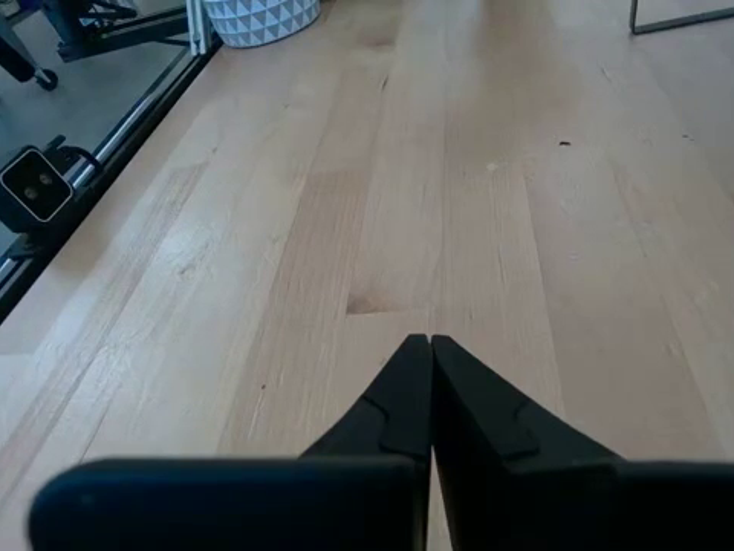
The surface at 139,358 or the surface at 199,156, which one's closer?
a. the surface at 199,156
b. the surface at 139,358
b
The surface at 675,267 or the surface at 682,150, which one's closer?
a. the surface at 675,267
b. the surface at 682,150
a
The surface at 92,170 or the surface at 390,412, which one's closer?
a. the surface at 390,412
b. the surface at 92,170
a
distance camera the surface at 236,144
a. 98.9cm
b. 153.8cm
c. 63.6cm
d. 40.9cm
d
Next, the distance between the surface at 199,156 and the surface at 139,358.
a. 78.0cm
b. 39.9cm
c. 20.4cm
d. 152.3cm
c
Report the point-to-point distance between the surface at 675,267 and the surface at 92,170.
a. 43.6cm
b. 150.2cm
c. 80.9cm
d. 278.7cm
a
